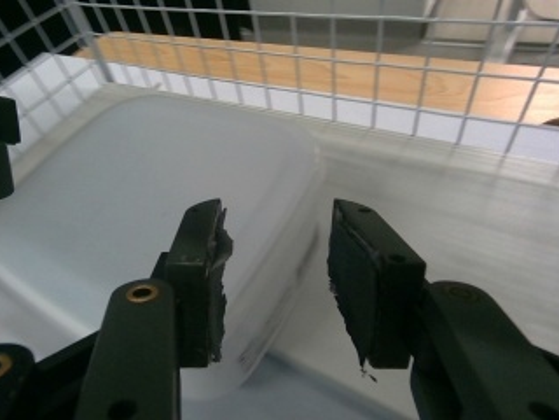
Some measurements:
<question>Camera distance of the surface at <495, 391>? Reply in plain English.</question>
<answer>Close to 5.1 cm.</answer>
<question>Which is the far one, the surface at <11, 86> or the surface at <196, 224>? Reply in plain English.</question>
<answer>It would be the surface at <11, 86>.</answer>
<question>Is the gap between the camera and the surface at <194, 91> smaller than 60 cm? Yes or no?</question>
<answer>Yes</answer>
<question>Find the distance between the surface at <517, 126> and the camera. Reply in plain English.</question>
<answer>21.6 cm, roughly.</answer>
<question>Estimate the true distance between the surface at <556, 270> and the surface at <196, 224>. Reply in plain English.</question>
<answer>Close to 16.6 cm.</answer>
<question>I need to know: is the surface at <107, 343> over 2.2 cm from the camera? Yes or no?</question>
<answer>Yes</answer>
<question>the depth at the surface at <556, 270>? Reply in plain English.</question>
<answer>Its depth is about 17.4 cm.</answer>
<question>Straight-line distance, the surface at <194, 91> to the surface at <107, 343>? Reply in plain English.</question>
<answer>approx 30.5 cm</answer>
